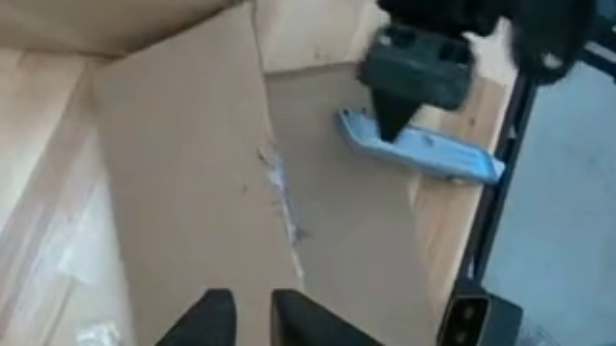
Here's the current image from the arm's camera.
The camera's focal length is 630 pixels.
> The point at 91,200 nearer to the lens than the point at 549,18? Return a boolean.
false
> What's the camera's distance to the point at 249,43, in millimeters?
359 mm
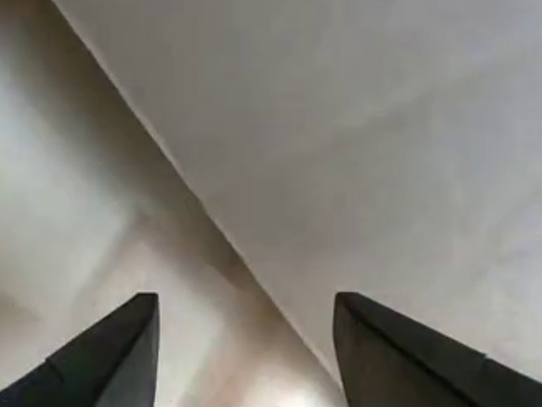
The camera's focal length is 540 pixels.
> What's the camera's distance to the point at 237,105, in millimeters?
116 mm
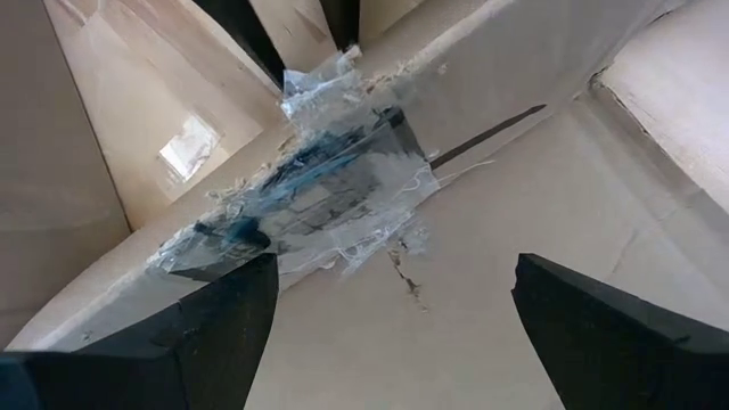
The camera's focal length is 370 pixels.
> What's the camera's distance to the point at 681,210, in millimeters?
160 mm
